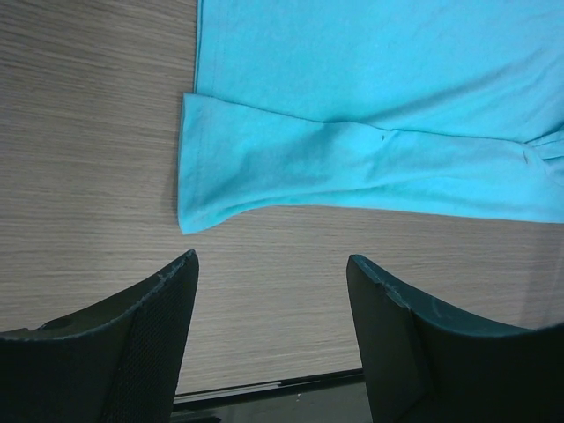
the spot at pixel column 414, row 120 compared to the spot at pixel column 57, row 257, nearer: The spot at pixel column 57, row 257
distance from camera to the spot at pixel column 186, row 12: 24.1 centimetres
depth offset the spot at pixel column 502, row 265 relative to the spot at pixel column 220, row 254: 15.5 centimetres
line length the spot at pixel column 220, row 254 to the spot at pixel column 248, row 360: 11.5 centimetres
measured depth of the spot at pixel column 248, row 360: 33.2 centimetres
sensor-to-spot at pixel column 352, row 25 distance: 29.1 centimetres
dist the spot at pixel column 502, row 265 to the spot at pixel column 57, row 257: 49.6 centimetres
